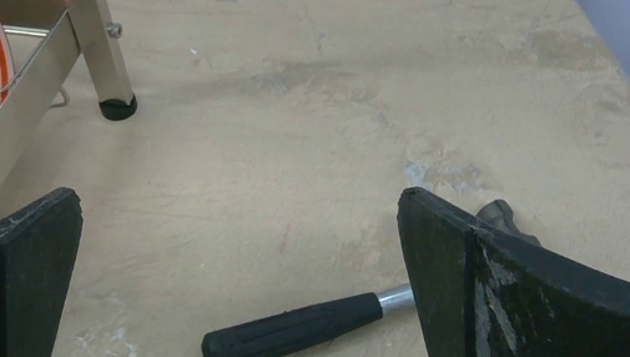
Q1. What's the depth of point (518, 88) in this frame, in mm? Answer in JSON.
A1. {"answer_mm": 364}

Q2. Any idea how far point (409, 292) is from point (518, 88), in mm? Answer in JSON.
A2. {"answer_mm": 176}

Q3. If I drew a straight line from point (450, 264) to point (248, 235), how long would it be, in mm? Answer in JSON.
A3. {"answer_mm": 175}

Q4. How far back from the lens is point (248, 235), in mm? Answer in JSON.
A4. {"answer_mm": 281}

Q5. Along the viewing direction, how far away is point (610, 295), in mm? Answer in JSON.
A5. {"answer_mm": 82}

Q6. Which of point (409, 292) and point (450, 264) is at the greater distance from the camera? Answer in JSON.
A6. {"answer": "point (409, 292)"}

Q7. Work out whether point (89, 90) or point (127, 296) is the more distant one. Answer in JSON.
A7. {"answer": "point (89, 90)"}

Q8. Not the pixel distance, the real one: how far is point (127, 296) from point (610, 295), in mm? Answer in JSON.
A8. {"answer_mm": 221}

